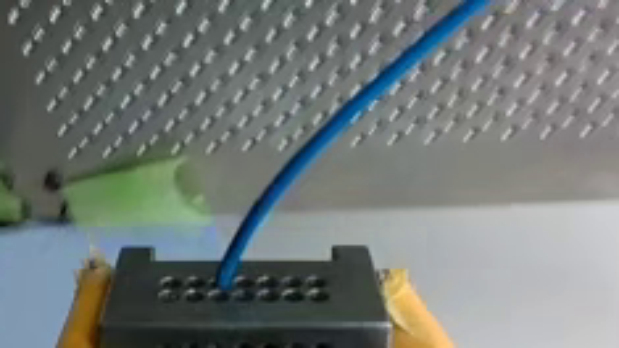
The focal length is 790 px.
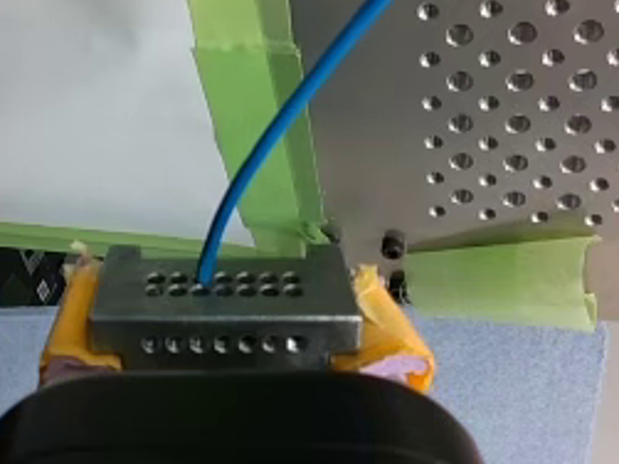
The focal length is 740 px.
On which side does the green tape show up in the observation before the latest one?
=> left
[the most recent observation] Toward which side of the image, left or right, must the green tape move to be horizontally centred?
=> left
